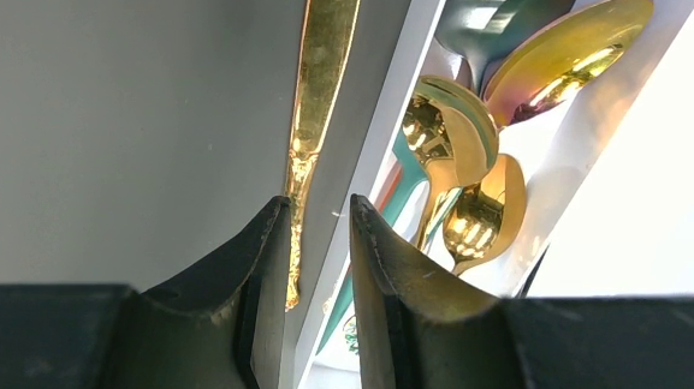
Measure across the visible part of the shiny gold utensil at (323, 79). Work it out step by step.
True span ≈ 1.7 cm
Edges: (299, 75), (339, 83)
Apparent span = √((339 − 299)² + (83 − 75)²) = 41 px
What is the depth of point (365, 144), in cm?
20.8
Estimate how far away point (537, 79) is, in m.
0.169
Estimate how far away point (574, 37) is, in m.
0.156
